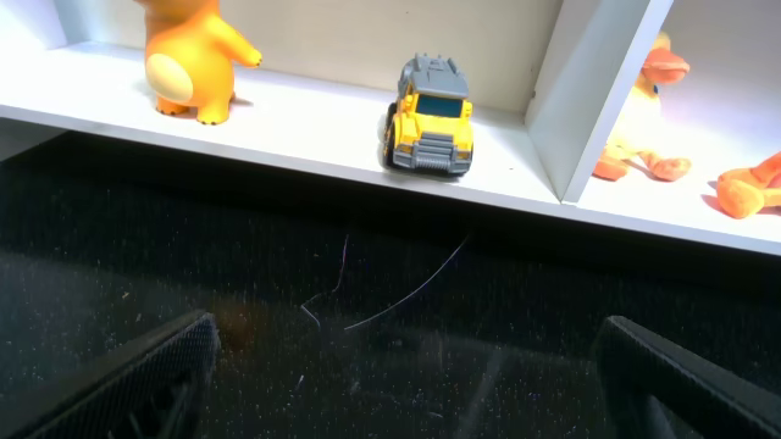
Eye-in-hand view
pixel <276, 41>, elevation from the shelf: 1.3 inches.
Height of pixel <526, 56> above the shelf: 2.3 inches.
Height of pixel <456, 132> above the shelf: 1.6 inches.
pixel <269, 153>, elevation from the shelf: 0.0 inches.
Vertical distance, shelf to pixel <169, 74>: 1.6 inches.
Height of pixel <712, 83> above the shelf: 2.6 inches.
